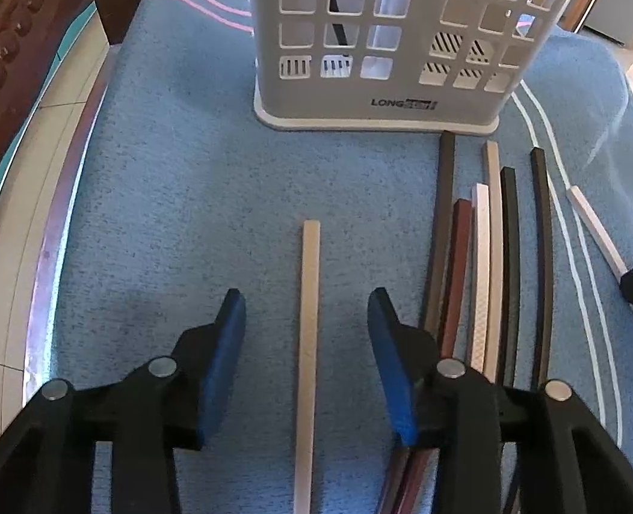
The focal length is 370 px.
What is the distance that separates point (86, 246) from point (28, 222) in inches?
33.79

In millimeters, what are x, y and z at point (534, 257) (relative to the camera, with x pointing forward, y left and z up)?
(155, -104, -3)

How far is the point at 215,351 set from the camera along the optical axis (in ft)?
0.298

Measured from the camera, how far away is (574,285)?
150 millimetres

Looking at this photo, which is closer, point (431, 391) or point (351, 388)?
point (431, 391)

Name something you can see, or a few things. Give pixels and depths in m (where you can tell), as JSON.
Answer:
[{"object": "white textured chopstick", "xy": [594, 223], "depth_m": 0.158}, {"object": "pale perforated utensil basket", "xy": [411, 0]}, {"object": "blue towel", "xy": [200, 181], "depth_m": 0.147}, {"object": "lone beige chopstick", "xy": [308, 361], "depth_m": 0.127}]

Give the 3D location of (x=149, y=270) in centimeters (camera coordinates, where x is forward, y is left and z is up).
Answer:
(13.1, 6.3, -0.6)

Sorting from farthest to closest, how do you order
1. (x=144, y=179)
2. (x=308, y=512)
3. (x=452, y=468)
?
1. (x=144, y=179)
2. (x=308, y=512)
3. (x=452, y=468)

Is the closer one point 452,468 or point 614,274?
point 452,468

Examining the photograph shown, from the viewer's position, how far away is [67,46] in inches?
33.61

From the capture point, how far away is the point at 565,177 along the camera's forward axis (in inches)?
6.81

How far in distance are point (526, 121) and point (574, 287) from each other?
0.104 m

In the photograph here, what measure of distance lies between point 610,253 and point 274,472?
0.622 feet

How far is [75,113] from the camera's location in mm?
837

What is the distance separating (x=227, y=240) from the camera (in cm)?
14.0

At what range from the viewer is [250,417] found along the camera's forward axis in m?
0.118

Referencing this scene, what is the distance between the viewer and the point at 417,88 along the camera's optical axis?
14.9 centimetres

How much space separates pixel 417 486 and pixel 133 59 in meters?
0.236
